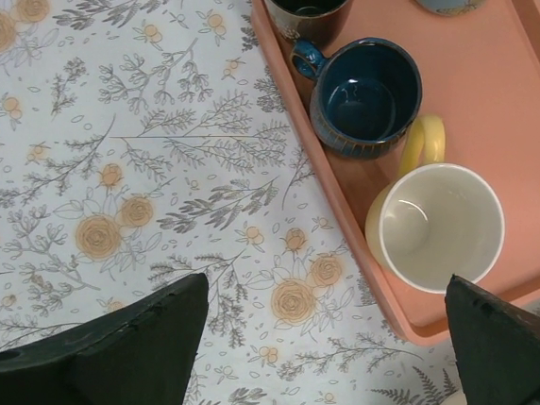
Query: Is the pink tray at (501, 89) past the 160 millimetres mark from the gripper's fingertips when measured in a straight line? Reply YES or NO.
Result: YES
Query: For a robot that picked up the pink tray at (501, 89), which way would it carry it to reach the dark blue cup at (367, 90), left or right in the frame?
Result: Left
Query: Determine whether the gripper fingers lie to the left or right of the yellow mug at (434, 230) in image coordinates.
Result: Left
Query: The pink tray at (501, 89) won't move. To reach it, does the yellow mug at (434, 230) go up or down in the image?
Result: Up
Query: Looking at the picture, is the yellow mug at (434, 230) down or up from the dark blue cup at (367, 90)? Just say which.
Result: Down
